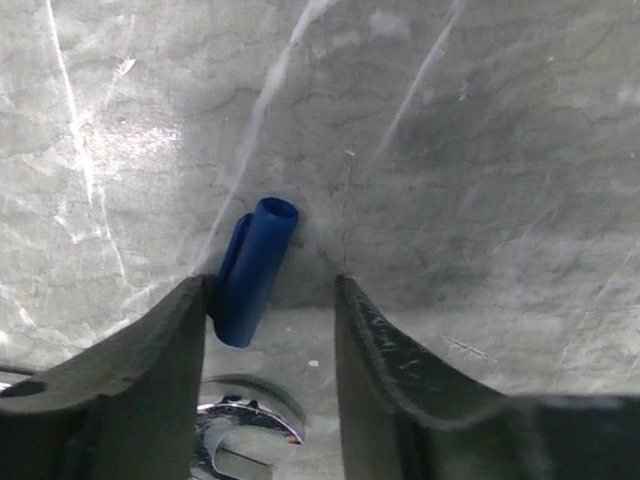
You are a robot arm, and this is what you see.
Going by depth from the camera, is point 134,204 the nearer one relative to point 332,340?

yep

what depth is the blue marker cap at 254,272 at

139 millimetres

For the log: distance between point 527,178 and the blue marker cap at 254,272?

72 millimetres

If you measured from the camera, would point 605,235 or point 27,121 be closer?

point 27,121

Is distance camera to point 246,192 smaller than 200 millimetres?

yep

